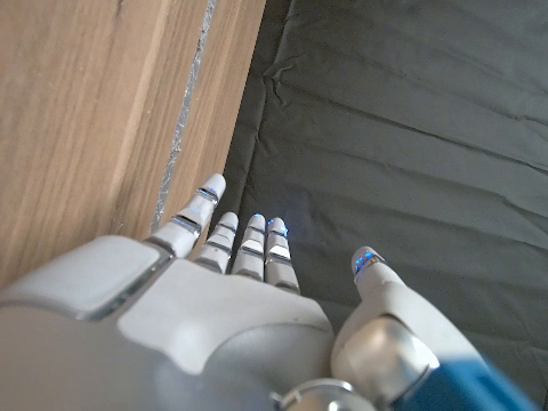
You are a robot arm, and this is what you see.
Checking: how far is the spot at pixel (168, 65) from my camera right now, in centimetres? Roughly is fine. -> The depth is 22 centimetres.
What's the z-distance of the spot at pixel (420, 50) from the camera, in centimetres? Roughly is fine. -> 56 centimetres.
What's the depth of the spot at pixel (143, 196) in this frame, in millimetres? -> I'd estimate 227 millimetres.
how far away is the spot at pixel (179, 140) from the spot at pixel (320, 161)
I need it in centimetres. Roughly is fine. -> Around 33 centimetres, point to point.
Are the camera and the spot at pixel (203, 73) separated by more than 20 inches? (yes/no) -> no
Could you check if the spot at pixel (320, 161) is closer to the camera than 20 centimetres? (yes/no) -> no
